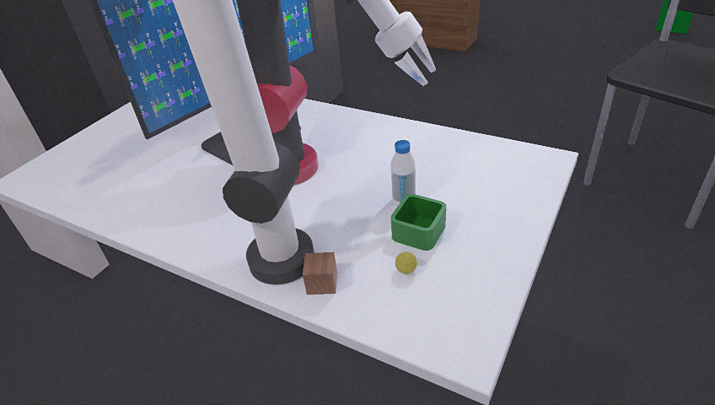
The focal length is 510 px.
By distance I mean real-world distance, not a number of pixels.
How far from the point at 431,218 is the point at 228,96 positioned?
1.574ft

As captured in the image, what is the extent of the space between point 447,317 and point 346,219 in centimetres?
30.9

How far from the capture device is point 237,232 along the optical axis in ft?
3.39

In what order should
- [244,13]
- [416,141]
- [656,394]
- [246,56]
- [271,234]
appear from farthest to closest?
[656,394] → [416,141] → [244,13] → [271,234] → [246,56]

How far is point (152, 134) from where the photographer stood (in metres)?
1.09

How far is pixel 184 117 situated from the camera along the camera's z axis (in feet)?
3.72

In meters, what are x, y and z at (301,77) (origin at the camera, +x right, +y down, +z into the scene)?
(-0.120, -0.267, 1.082)

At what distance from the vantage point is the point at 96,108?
99.08 inches

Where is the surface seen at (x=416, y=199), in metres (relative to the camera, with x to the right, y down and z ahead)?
(0.115, -0.006, 0.999)

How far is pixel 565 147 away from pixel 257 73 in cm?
164.7

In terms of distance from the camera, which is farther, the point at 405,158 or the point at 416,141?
the point at 416,141

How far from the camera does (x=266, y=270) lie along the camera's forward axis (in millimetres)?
895

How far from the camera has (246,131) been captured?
2.435 feet

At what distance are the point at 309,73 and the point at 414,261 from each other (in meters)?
1.91

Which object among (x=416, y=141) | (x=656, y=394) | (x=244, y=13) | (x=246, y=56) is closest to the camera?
(x=246, y=56)

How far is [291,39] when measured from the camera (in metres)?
1.28

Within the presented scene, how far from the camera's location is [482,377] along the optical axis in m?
0.74

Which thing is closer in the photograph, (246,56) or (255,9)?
(246,56)

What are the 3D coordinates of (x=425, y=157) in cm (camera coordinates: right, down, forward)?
(15.9, -10.5, 118.5)

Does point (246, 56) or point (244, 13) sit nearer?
point (246, 56)

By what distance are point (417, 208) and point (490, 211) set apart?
0.15 metres

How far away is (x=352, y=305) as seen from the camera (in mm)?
863

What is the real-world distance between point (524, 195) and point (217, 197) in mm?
664
